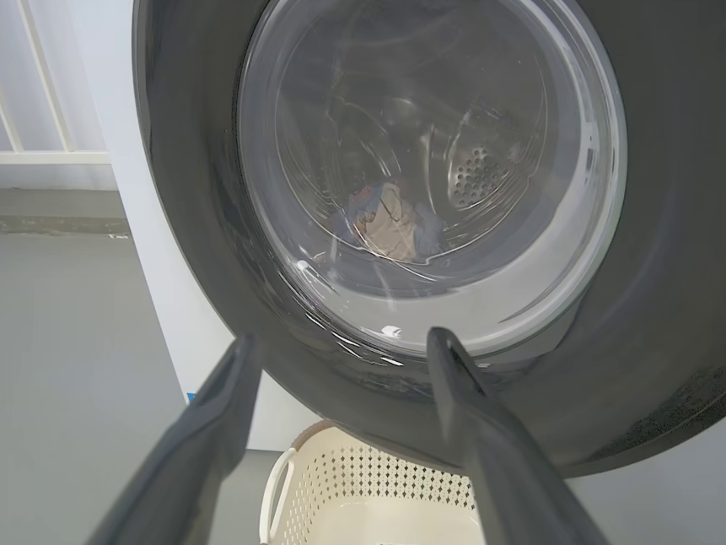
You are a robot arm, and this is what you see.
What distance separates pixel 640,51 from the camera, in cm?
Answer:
Around 28.5 cm.
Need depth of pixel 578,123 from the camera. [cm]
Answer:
It's roughly 34.1 cm from the lens.
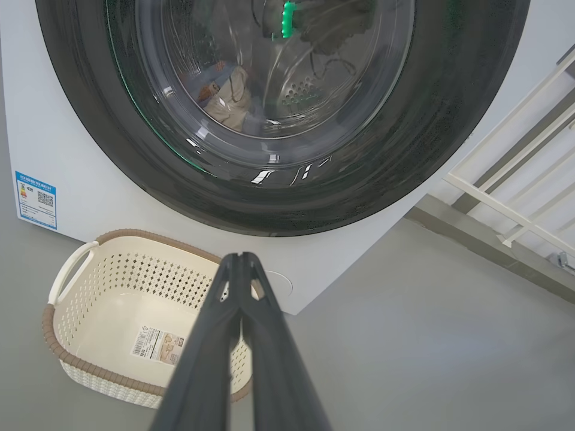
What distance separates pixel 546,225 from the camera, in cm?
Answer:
Around 149.2 cm.
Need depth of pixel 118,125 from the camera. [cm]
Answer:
It's roughly 31.7 cm from the lens.
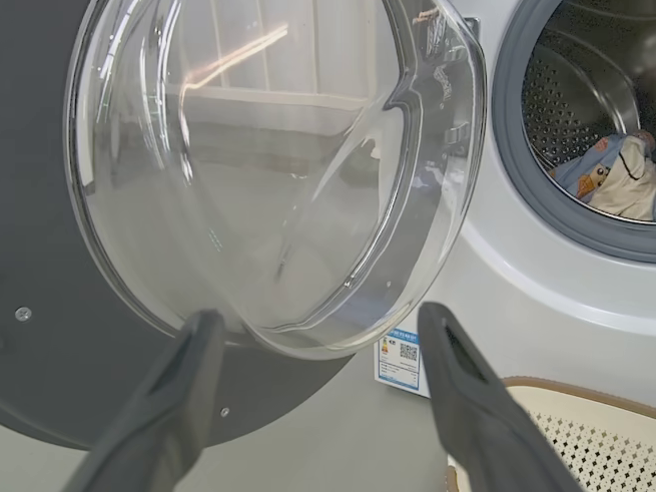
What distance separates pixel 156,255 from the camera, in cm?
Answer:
Around 24.7 cm.
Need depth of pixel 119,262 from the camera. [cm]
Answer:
It's roughly 24.1 cm from the lens.
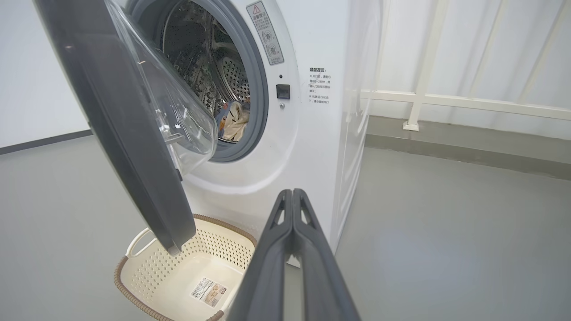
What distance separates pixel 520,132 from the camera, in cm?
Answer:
Around 94.1 cm.
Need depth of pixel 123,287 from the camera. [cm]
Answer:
It's roughly 41.7 cm from the lens.
